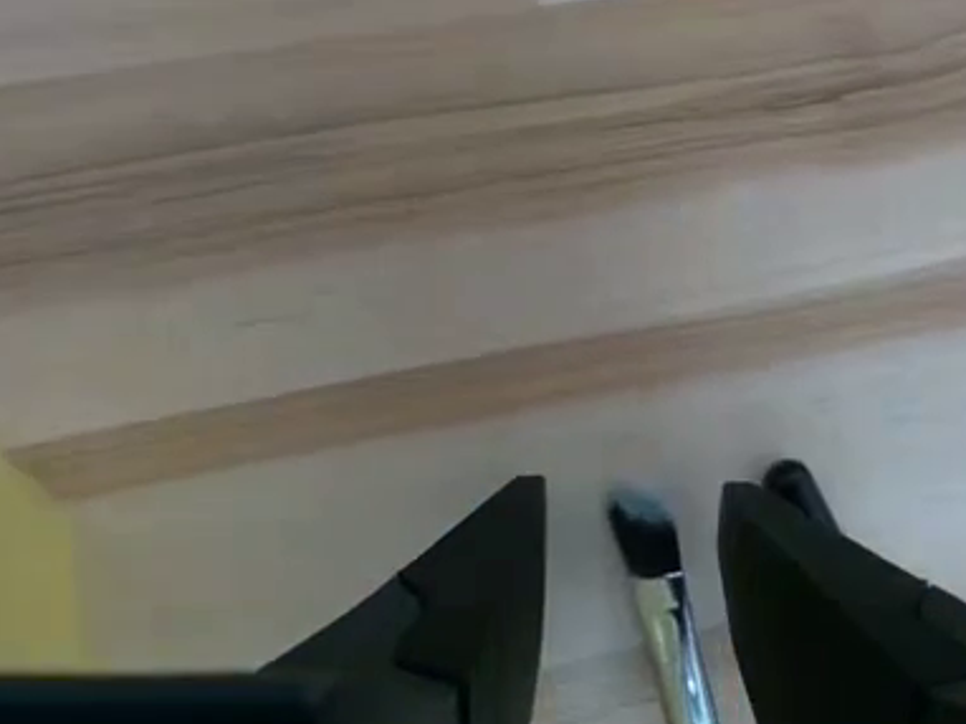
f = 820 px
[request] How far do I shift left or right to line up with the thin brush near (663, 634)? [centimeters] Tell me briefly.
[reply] 0.4 centimeters to the right.
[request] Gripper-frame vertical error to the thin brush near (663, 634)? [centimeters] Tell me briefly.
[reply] 1.9 centimeters down in the tool frame.
